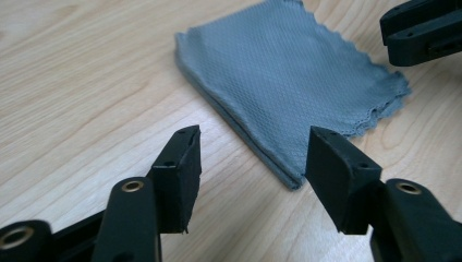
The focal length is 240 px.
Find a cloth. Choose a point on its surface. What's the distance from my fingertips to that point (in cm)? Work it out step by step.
Where the fingertips would meet: at (252, 144), depth ≈ 11.2 cm
Cloth: at (282, 82), depth ≈ 15.4 cm
Forward = object depth - fingertip depth = 15.4 - 11.2 = 4.2 cm
Right of the fingertips ≈ 2.4 cm
Down from the fingertips ≈ -3.8 cm
Straight-line distance = √(forward² + right² + down²) = √(4.2² + 2.4² + (-3.8)²) = 6.2 cm
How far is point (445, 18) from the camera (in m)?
0.133
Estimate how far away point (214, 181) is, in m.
0.121
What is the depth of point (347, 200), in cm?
6.9
